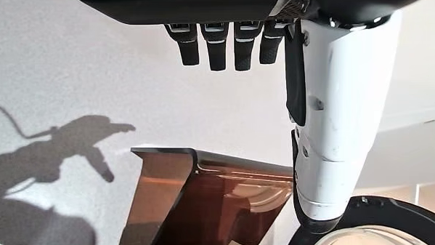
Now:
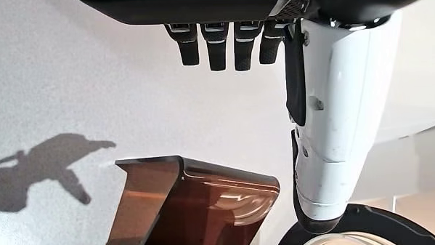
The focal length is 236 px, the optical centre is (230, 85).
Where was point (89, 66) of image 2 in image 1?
[101, 53]
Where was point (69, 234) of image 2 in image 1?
[88, 219]
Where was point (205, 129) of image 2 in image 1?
[219, 115]
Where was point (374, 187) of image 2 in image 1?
[395, 174]
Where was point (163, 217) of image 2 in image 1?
[178, 209]
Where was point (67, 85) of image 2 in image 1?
[80, 73]
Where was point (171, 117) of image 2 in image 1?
[185, 103]
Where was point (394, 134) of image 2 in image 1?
[418, 119]
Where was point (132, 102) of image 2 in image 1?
[145, 89]
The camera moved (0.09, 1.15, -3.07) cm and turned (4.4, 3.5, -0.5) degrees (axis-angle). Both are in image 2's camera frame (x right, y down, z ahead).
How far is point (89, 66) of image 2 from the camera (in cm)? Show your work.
Match in image 1: (101, 53)
Lens distortion: small
Corrected for the turn = (101, 53) rotated by (-4.4, -3.5, 0.5) degrees = (83, 69)
Shift in x = 83 - 89 = -6 px, too small to triangulate
Depth by eye ≈ 68.7 cm
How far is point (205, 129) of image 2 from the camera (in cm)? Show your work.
Match in image 1: (219, 115)
Lens distortion: small
Corrected for the turn = (219, 115) rotated by (-4.4, -3.5, 0.5) degrees = (204, 134)
Shift in y = 134 - 129 = 5 px, too small to triangulate
Depth by eye ≈ 89.3 cm
